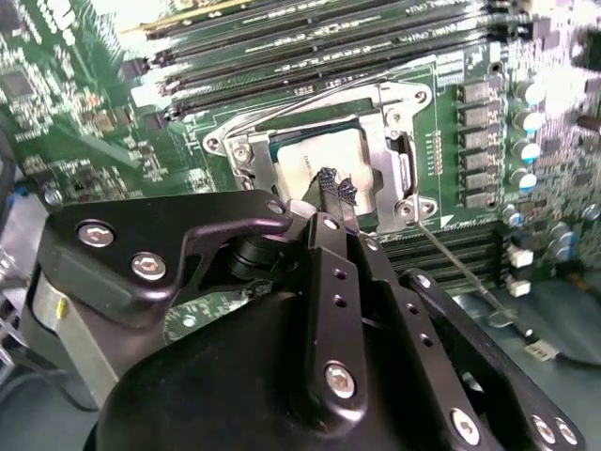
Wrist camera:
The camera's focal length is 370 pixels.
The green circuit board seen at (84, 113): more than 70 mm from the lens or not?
yes
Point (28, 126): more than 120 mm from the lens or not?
yes
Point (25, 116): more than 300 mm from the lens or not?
no
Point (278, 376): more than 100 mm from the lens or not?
no
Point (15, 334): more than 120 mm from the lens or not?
yes
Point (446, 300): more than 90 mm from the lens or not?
yes
